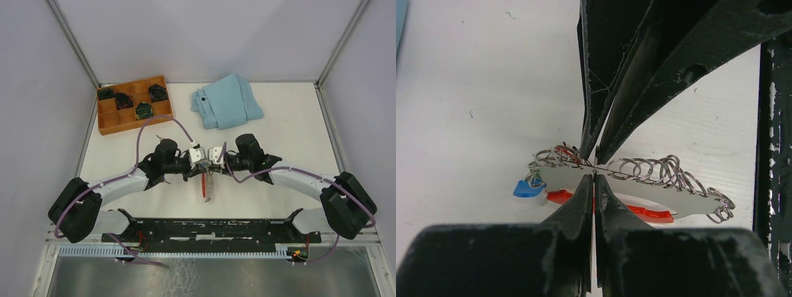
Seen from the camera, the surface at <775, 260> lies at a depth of 22 centimetres.
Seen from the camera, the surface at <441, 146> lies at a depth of 25 centimetres.
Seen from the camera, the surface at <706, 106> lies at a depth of 26 centimetres.
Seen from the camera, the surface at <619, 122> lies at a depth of 11 centimetres.
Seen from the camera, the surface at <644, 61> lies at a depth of 9 centimetres.
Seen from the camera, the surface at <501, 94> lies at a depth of 26 centimetres.
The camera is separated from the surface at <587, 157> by 14 centimetres.
